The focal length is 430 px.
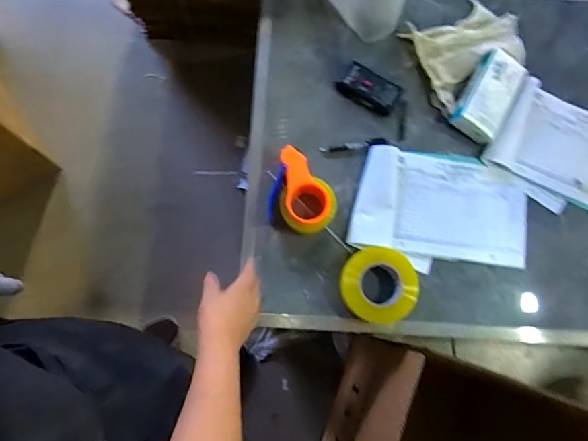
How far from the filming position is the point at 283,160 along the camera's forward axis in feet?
2.731

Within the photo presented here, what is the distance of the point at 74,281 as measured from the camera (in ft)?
4.365

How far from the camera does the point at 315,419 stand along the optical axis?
1176mm

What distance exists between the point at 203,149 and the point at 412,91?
0.703 metres

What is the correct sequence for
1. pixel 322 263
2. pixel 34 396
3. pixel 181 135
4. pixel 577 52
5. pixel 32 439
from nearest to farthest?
pixel 32 439 → pixel 34 396 → pixel 322 263 → pixel 577 52 → pixel 181 135

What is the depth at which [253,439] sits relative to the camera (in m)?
1.179

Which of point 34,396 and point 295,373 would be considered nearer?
point 34,396

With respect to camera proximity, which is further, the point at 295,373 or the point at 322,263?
the point at 295,373

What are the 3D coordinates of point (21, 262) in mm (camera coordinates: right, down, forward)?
(-820, 126, 1304)

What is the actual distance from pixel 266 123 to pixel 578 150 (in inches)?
26.12

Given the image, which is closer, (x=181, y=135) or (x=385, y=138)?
(x=385, y=138)

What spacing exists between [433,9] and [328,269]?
64.2 cm

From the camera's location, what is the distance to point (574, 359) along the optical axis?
1295 mm

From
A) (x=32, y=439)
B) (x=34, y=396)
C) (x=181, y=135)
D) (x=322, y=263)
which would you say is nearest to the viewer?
(x=32, y=439)

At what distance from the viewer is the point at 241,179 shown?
4.380ft

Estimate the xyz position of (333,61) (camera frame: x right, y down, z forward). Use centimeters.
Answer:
(8.5, -34.2, 93.3)

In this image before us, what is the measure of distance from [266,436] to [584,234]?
36.10 inches

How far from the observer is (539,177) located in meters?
0.903

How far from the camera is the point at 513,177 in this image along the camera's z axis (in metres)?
0.901

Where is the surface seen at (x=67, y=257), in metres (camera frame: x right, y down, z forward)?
(-0.696, 0.113, 1.334)

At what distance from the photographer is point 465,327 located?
2.758 ft

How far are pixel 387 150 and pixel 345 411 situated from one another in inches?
24.30

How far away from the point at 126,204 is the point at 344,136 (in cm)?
78.8
